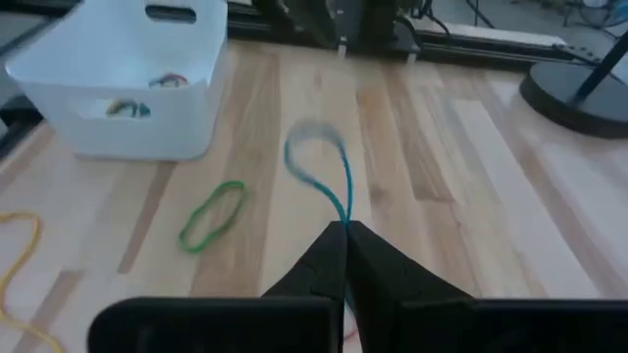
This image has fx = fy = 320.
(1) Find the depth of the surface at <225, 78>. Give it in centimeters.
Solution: Around 39.5 cm
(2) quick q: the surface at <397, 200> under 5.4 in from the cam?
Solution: No
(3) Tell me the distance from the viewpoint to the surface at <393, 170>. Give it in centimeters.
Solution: Around 32.0 cm
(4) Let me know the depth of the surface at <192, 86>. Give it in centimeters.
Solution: Around 24.8 cm
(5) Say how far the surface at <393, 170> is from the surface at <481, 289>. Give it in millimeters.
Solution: Around 131 mm
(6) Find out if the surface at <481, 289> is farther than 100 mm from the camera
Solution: Yes
